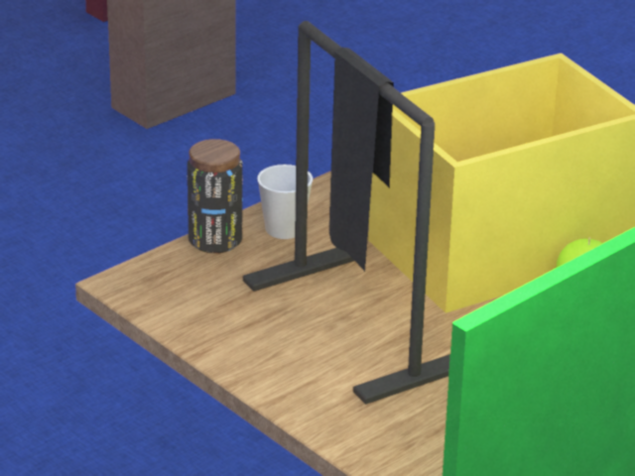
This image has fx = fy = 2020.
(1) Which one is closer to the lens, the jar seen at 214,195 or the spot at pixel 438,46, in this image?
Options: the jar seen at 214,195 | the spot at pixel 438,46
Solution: the jar seen at 214,195
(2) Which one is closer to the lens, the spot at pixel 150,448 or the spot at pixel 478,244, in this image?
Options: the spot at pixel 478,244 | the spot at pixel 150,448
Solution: the spot at pixel 478,244
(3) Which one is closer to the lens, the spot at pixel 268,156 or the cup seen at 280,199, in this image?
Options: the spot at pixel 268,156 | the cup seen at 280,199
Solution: the cup seen at 280,199
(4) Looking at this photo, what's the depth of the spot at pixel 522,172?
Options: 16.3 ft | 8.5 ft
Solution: 8.5 ft
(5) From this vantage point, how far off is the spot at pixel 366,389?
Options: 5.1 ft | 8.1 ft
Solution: 8.1 ft
